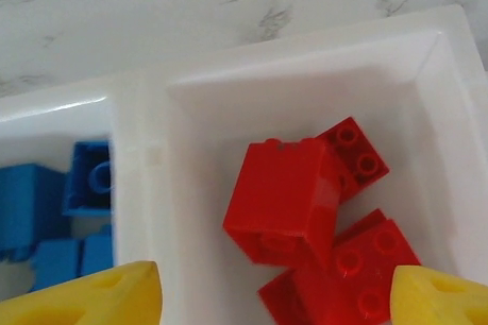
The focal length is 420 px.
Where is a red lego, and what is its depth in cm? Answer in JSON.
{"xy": [280, 219], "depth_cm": 14.7}
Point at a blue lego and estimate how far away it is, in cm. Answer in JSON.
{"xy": [88, 180], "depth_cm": 18.3}
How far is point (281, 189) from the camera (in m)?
0.16
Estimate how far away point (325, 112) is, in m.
0.20
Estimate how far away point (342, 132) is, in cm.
19.1
